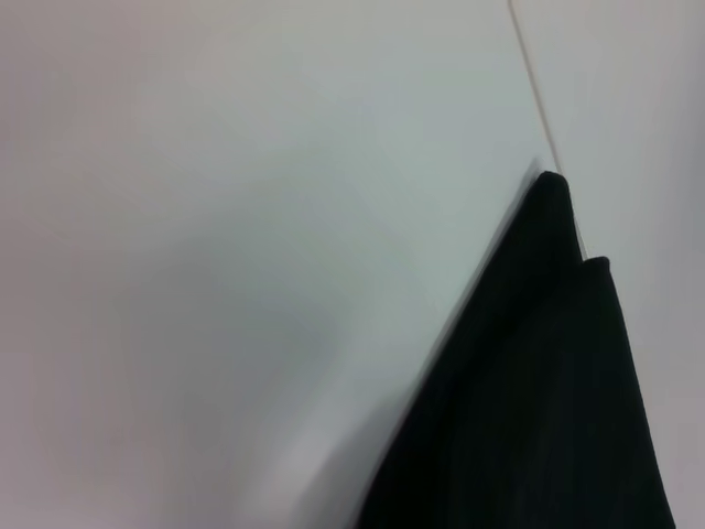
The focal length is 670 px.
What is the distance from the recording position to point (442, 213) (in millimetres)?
239

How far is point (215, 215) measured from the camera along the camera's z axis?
15.6 centimetres

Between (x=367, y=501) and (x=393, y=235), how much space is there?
8.1 centimetres

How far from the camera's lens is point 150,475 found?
13.7 cm

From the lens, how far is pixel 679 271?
51.4 cm

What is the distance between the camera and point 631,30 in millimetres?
455

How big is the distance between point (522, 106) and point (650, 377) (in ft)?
0.728

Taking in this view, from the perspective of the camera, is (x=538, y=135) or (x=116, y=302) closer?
(x=116, y=302)

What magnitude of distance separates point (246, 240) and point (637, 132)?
0.368m

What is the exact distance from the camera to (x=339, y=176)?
0.194 metres

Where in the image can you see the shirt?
(529, 408)

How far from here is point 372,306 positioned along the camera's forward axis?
20.2 cm

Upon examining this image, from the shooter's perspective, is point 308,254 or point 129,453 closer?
point 129,453

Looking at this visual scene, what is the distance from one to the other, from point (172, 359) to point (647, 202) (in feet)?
1.308

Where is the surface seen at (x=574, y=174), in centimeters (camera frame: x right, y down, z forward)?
(11.8, -4.8, 34.6)

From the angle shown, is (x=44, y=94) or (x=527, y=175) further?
(x=527, y=175)

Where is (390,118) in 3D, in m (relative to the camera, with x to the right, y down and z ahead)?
(0.015, -0.049, 0.217)

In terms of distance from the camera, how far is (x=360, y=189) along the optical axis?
0.202 metres
